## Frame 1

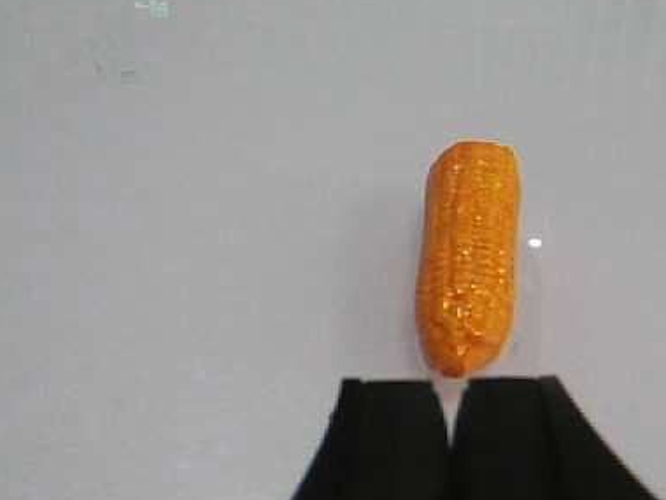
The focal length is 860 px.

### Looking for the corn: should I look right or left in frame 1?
right

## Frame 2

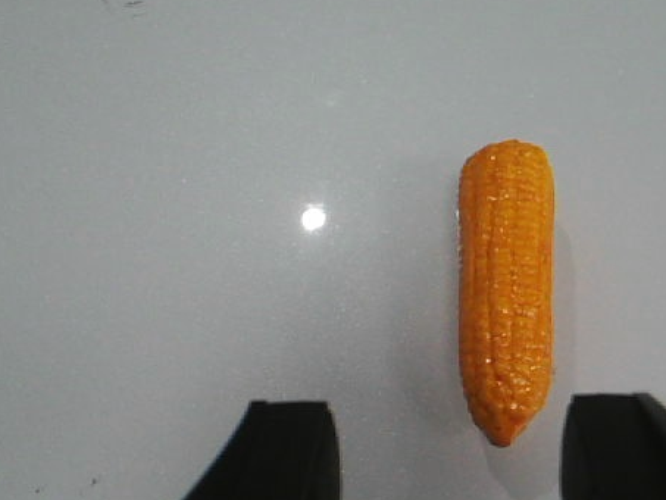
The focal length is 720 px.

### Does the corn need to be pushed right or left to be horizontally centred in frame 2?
left

